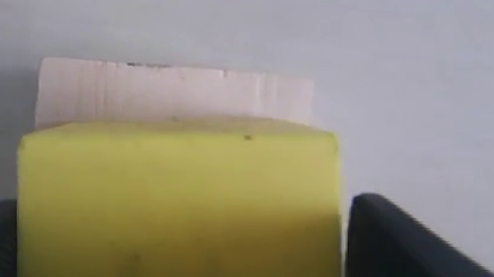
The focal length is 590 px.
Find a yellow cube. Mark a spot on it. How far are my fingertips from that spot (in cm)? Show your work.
Where the fingertips would meet: at (191, 242), depth ≈ 12.0 cm
Yellow cube: at (179, 262), depth ≈ 9.8 cm
Ahead = object depth − fingertip depth = 9.8 − 12.0 = -2.2 cm
Right of the fingertips ≈ -0.2 cm
Down from the fingertips ≈ -0.3 cm
Straight-line distance = √(ahead² + right² + down²) = √((-2.2)² + (-0.2)² + (-0.3)²) = 2.2 cm
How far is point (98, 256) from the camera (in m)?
0.098
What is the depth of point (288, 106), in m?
0.170
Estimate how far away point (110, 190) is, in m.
0.099
